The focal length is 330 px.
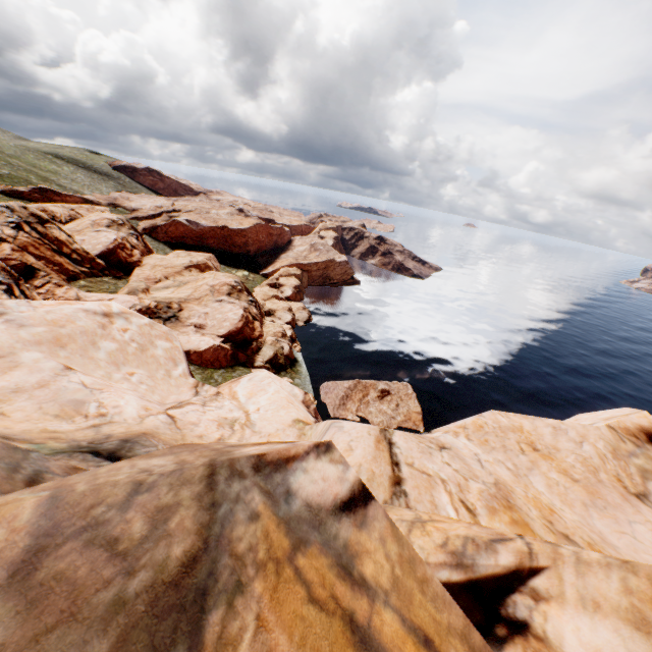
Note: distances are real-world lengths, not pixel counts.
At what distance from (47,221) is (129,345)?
1746 inches

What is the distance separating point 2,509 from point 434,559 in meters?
6.02

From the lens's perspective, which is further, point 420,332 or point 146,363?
point 420,332

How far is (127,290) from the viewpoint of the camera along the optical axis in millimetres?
43781

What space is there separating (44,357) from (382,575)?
40.3 ft

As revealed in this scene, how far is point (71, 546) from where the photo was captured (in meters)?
3.05

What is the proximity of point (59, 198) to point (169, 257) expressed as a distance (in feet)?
85.0

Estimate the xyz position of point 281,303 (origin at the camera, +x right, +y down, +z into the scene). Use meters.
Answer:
(-8.36, -4.32, 61.50)

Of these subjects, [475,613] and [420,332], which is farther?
[420,332]

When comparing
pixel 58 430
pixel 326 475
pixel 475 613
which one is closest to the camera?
pixel 326 475

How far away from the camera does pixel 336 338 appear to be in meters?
59.7

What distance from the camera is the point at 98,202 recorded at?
71.4 m

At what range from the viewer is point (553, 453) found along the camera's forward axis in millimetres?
12109

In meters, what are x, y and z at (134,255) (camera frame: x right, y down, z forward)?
(-31.60, -11.71, 53.94)

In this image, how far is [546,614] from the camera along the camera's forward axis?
5121 millimetres

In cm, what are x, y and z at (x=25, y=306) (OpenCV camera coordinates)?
(-1144, -76, 1243)

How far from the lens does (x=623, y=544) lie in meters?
8.85

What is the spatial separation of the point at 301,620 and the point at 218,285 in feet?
161

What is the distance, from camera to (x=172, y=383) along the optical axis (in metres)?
14.3

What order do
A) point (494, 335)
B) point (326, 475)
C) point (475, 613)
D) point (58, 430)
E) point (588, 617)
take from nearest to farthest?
point (326, 475)
point (588, 617)
point (475, 613)
point (58, 430)
point (494, 335)

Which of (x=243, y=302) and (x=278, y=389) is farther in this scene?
(x=243, y=302)

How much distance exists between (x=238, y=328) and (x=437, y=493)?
37.6 m

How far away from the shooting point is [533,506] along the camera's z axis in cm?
895
